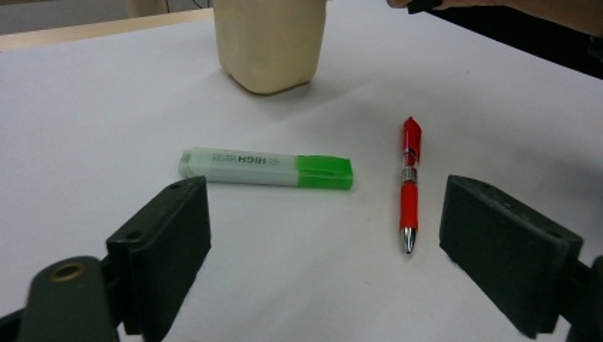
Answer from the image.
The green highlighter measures 2.3 centimetres across.
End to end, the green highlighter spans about 12.0 centimetres.
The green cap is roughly 2.3 centimetres across.
